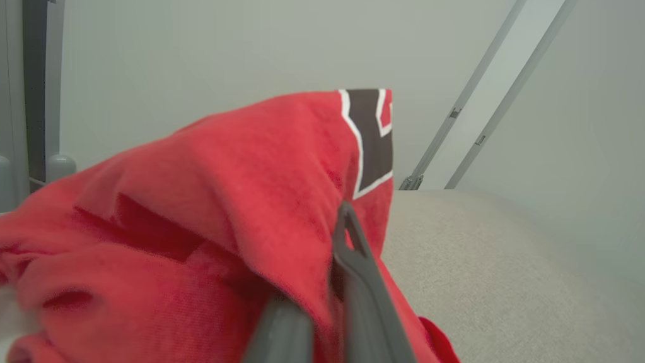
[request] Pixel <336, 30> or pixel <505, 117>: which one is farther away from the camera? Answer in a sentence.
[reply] My answer is pixel <505, 117>.
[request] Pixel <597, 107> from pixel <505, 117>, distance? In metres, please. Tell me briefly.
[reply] Just about 0.261 m.
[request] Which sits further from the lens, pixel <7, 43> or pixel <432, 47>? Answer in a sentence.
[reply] Pixel <432, 47> is further.
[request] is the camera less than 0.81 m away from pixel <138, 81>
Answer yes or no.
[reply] yes
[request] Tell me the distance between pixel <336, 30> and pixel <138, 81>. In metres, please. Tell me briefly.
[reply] Looks like 0.380 m.
